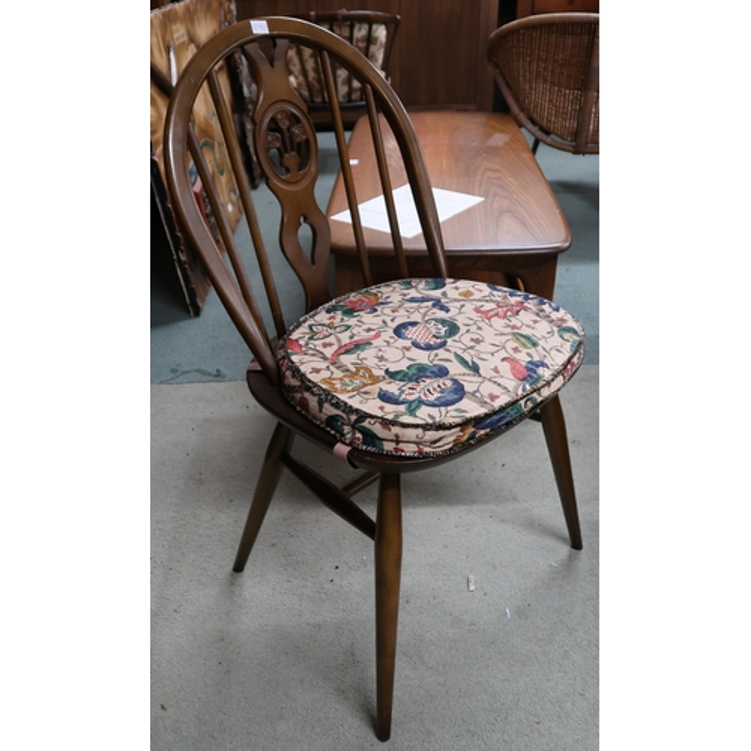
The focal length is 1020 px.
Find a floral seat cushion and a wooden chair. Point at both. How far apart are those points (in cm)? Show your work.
Floral seat cushion: at (428, 364), depth ≈ 127.1 cm
Wooden chair: at (370, 337), depth ≈ 132.7 cm
Difference across the image ≈ 8.1 cm
Depth difference = 132.7 - 127.1 = 5.6 cm
Distance = √(difference across the image² + depth difference²) = √(8.1² + 5.6²) = 9.8 cm
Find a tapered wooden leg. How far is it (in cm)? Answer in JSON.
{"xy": [388, 595], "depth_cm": 128.2}
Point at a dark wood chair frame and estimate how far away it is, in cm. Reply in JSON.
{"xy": [314, 283], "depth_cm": 144.0}
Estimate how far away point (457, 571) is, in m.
1.597
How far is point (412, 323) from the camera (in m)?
1.353
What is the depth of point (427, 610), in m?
1.529
